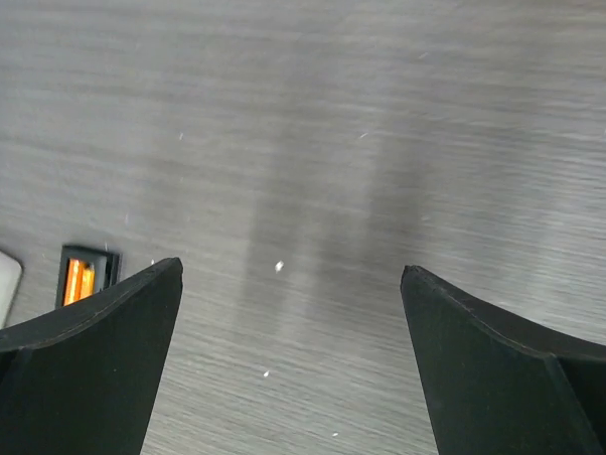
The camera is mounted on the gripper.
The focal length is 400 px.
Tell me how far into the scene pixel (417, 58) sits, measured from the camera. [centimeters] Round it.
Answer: 20 centimeters
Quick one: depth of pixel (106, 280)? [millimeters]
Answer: 237 millimeters
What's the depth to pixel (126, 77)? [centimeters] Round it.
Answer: 24 centimeters
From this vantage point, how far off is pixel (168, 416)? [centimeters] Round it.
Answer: 24 centimeters
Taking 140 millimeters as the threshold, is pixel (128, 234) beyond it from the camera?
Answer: Yes
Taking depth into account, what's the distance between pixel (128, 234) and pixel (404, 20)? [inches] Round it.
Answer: 8 inches
